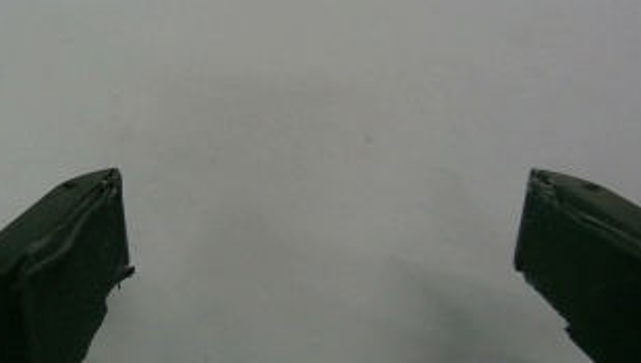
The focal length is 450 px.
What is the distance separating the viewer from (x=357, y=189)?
0.135m

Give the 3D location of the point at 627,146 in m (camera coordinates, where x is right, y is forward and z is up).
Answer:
(0.098, 0.153, 0.012)

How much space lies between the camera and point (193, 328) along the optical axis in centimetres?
11.0

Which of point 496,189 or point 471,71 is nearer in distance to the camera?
point 496,189

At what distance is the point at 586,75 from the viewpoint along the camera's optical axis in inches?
6.58

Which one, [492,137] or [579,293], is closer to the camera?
[579,293]

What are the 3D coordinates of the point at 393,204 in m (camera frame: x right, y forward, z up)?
(0.021, 0.134, -0.006)

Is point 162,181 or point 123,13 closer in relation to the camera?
point 162,181

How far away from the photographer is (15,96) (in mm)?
139

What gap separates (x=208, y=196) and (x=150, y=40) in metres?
0.069

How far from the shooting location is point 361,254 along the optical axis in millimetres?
125

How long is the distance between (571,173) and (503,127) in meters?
0.024

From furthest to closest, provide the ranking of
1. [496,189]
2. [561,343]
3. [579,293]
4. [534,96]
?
[534,96]
[496,189]
[561,343]
[579,293]

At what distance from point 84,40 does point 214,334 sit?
115 mm

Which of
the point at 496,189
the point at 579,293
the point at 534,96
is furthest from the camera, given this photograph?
the point at 534,96

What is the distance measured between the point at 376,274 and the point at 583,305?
0.052 m

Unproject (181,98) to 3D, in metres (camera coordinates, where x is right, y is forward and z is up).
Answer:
(-0.046, 0.145, 0.028)

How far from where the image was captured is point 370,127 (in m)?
0.146

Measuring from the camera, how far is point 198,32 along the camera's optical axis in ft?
0.528

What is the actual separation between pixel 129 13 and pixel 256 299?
0.390 feet

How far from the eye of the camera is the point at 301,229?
0.127 metres

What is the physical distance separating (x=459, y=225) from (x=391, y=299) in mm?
31

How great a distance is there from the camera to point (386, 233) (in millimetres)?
129
